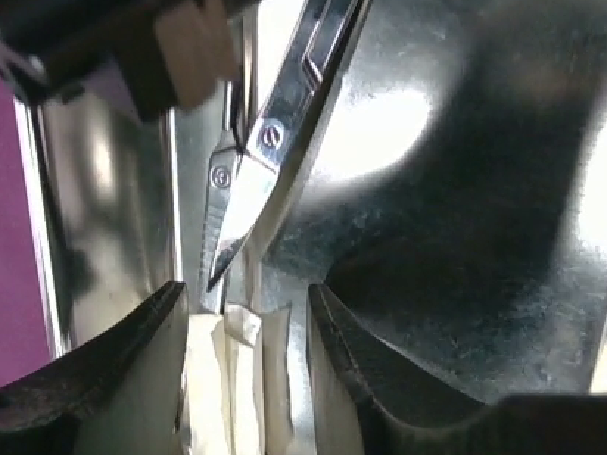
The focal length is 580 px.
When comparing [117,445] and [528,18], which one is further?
[528,18]

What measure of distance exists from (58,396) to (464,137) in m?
0.095

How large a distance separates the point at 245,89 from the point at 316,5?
27 mm

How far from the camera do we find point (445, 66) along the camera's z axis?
12.3 cm

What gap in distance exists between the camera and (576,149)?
117 mm

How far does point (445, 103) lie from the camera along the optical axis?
0.125m

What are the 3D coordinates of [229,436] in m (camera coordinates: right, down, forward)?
(-0.023, 0.063, 0.173)

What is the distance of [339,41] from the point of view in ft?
0.430

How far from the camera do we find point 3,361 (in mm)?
231

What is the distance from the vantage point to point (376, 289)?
14.6 cm

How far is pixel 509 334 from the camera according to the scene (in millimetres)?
135

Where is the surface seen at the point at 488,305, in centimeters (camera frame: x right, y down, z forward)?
(4.3, 1.8, 13.5)

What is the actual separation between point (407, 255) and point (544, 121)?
4.3 cm

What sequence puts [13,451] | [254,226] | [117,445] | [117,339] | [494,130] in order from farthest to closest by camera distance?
[254,226] → [494,130] → [117,339] → [117,445] → [13,451]

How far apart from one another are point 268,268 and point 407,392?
0.082 metres

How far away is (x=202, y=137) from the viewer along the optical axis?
0.154 metres

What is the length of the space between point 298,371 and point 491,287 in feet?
0.198

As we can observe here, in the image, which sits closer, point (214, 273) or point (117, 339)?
point (117, 339)

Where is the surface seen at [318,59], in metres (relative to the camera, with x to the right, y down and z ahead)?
(0.004, -0.039, 0.134)

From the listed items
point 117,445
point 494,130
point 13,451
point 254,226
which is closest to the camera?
point 13,451

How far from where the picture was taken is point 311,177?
144 mm

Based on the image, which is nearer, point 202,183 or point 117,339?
point 117,339
